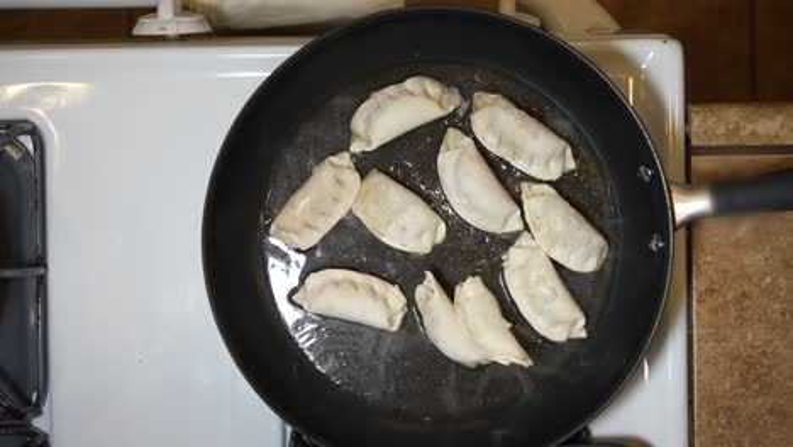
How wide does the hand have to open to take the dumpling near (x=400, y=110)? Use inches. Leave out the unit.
1.3
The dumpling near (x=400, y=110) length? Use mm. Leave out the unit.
76
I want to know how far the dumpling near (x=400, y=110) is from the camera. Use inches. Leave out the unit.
36.6
